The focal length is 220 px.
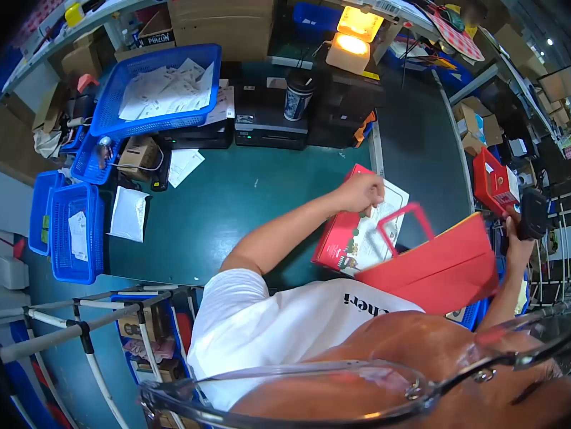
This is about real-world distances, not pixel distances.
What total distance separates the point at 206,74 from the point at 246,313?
0.75 metres

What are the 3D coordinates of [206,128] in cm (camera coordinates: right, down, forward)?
(-26.8, -28.5, 66.6)

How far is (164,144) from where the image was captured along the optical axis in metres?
0.70

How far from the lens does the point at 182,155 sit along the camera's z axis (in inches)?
29.35

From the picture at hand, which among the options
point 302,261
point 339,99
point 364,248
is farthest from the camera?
point 302,261

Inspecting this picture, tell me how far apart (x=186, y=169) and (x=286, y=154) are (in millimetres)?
368

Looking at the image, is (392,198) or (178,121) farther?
(392,198)

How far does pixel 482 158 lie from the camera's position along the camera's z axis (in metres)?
0.84

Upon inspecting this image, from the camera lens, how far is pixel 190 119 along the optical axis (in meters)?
0.58

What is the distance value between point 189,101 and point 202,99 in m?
0.05

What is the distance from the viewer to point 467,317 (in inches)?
24.92

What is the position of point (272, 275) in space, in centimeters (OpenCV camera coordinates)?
(-4.3, 19.5, 69.2)

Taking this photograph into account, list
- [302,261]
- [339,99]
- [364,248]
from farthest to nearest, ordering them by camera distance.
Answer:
[302,261] > [364,248] > [339,99]

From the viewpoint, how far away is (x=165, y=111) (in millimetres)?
559

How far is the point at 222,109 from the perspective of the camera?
674 mm

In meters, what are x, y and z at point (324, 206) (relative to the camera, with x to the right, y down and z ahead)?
(0.071, -0.015, 0.399)

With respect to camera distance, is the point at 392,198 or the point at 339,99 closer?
the point at 339,99

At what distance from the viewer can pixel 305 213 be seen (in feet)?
1.32

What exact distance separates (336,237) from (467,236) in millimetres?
371

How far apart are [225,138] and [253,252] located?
46.0cm

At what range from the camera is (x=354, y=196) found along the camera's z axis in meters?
0.39

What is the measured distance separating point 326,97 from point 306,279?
54.4cm

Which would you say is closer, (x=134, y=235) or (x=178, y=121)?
(x=178, y=121)
